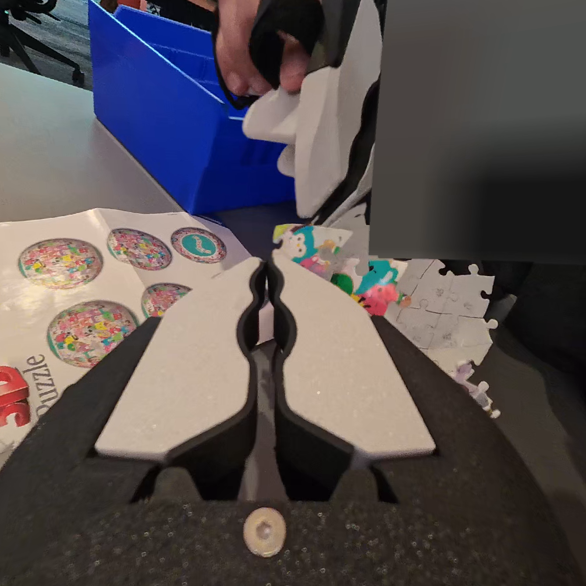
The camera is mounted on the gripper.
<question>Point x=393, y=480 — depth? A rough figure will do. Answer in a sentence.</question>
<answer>From the viewpoint of this photo, point x=393, y=480 is 6 cm away.</answer>
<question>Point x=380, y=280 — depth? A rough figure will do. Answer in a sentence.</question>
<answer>From the viewpoint of this photo, point x=380, y=280 is 14 cm away.</answer>
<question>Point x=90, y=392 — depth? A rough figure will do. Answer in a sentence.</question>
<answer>From the viewpoint of this photo, point x=90, y=392 is 7 cm away.</answer>
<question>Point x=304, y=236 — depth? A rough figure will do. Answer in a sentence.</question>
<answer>From the viewpoint of this photo, point x=304, y=236 is 15 cm away.</answer>
